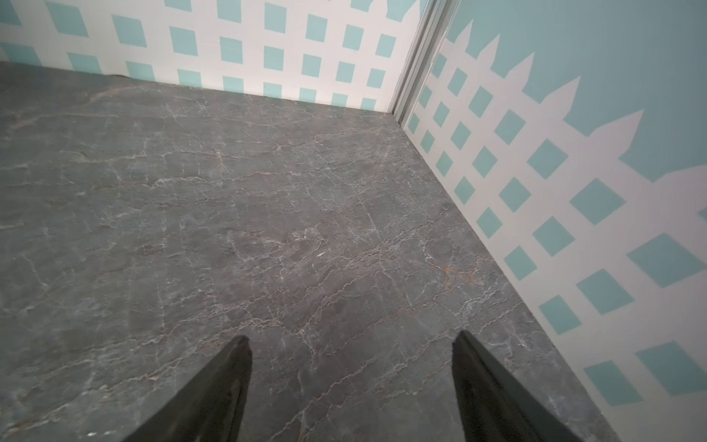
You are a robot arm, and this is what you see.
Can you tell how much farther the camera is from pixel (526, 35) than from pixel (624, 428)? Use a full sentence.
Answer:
From the viewpoint, pixel (526, 35) is farther than pixel (624, 428) by approximately 2.5 in.
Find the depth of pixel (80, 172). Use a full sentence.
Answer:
The photo places pixel (80, 172) at a depth of 8.3 in.
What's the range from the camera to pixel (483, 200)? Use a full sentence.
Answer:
The camera's distance to pixel (483, 200) comes out to 13.4 in.
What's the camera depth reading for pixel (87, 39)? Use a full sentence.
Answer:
The photo places pixel (87, 39) at a depth of 12.5 in.
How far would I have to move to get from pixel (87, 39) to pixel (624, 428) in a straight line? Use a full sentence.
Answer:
The segment joining pixel (87, 39) and pixel (624, 428) has a length of 27.6 in.
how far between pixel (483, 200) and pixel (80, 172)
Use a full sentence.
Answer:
Pixel (483, 200) and pixel (80, 172) sit about 17.2 in from each other.
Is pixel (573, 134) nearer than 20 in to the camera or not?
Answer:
Yes
